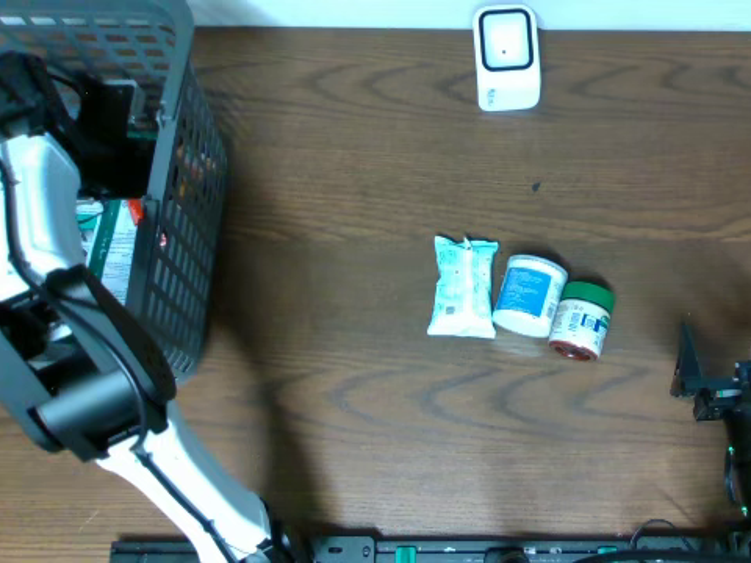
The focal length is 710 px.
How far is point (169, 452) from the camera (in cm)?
56.0
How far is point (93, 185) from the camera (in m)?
0.731
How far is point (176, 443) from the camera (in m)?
0.563
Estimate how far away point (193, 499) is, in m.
0.596
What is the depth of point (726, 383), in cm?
70.0
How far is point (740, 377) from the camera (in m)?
0.701
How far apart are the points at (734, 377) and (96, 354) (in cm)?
55.9
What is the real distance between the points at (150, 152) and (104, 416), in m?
0.369
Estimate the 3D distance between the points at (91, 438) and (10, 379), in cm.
7.2
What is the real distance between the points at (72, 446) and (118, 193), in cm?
36.1
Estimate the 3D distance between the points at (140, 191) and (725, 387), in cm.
64.9
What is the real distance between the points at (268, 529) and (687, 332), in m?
0.464
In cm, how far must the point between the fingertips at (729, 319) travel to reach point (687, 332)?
5.4
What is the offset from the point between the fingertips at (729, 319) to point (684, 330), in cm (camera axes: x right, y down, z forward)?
-5.2, 1.1, -1.2
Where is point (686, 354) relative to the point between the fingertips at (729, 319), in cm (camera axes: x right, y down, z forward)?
-5.8, 3.3, -3.7
